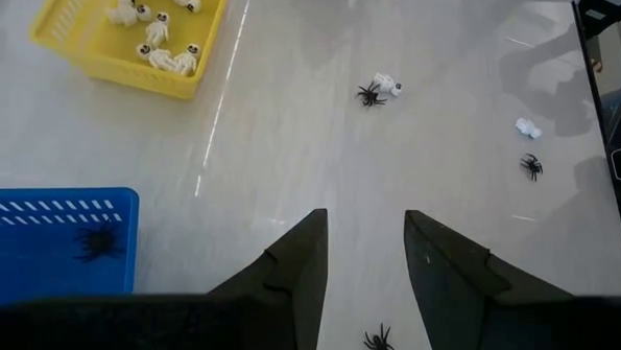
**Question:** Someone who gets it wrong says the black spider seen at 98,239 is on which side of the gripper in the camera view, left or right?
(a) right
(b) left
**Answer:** a

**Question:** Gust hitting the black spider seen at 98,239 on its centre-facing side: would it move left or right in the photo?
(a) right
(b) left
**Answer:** b

